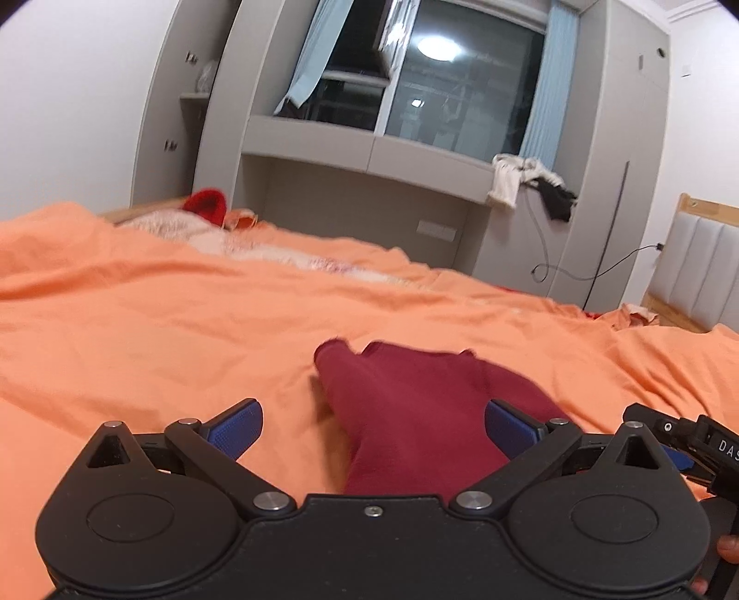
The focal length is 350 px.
Less than 0.7 m between the lens and the orange bed cover near x=185, y=333? -> Yes.
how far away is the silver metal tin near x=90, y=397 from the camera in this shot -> The camera can't see the silver metal tin from here.
Work out how far the point at x=103, y=203 is from the camera's viewpoint. -> I'd say 1.30 m.
Distance of the point at x=423, y=195 from the lens? -> Its depth is about 2.15 m.
